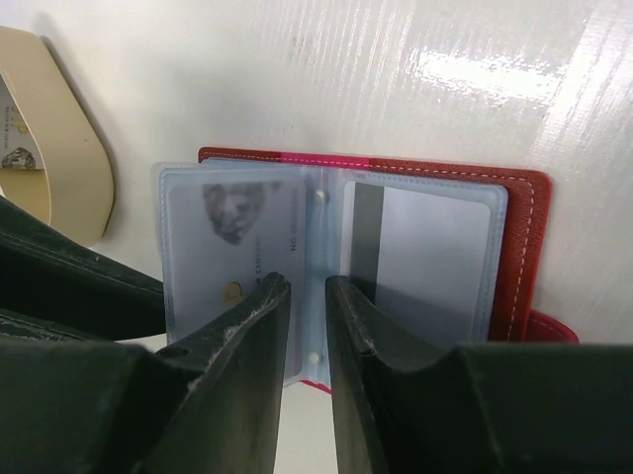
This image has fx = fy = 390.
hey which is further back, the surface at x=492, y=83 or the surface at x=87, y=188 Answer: The surface at x=87, y=188 is more distant.
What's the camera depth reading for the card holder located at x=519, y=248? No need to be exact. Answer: It's roughly 4 inches from the lens.
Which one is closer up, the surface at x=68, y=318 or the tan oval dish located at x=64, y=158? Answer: The surface at x=68, y=318 is the nearer one.
